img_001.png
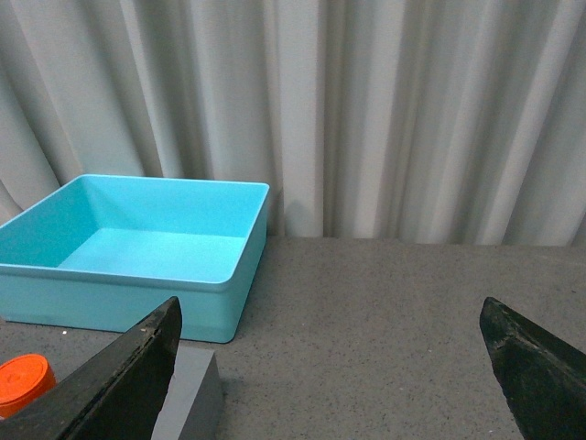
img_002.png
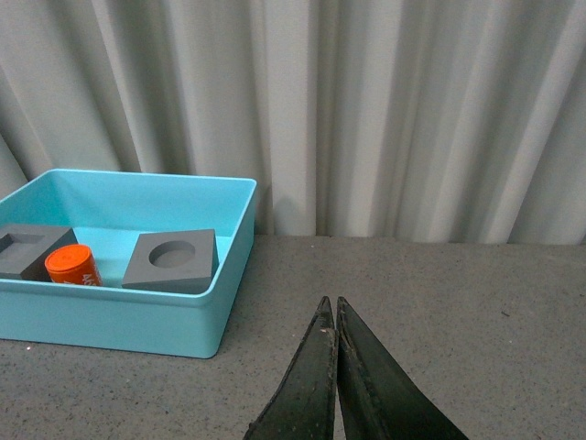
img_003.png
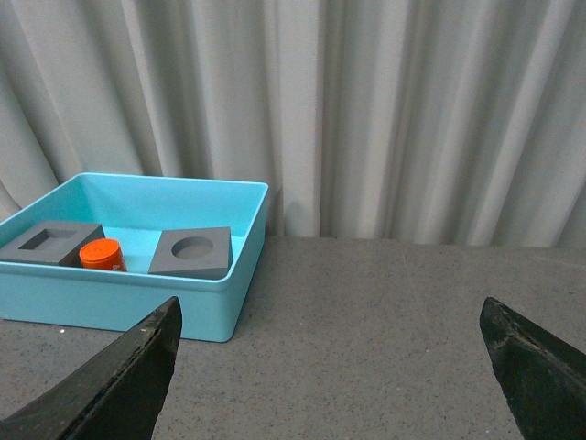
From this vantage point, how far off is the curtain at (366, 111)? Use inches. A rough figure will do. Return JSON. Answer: {"answer_in": 21}
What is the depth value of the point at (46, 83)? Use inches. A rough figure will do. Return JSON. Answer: {"answer_in": 20}
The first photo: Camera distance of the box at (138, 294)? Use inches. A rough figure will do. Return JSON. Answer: {"answer_in": 15}
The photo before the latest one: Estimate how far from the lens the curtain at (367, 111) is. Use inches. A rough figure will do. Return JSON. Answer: {"answer_in": 19}
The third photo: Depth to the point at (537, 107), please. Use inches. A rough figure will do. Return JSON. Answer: {"answer_in": 20}
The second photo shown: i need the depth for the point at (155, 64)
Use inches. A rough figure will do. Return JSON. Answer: {"answer_in": 19}
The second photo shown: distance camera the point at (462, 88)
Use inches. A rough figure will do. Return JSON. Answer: {"answer_in": 18}
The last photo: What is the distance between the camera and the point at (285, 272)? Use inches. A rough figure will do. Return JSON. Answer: {"answer_in": 21}
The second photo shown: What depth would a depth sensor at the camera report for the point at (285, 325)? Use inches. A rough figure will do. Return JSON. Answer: {"answer_in": 17}
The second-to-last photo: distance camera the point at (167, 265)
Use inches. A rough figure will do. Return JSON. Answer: {"answer_in": 16}
